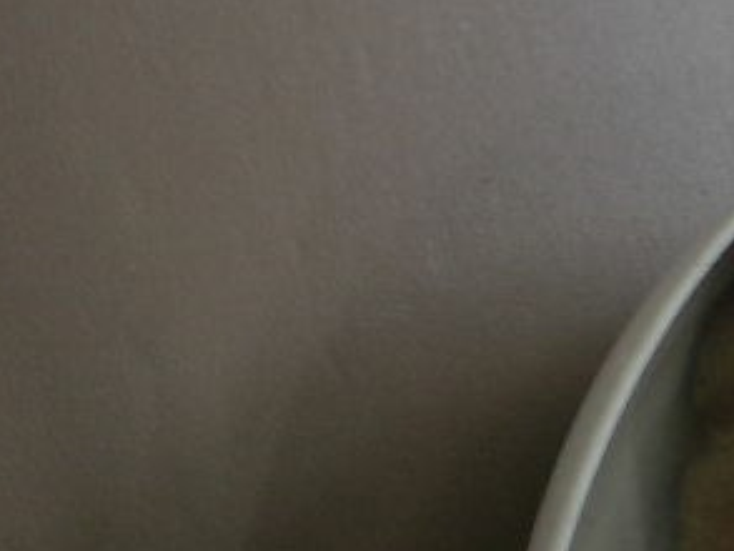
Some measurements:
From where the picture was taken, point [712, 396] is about 17.7 cm away.
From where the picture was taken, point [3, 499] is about 16.1 cm away.
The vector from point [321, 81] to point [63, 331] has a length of 5.5 cm.
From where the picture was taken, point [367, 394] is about 18.2 cm away.
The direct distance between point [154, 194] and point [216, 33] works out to 2.7 cm.
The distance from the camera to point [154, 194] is 17.2 cm.
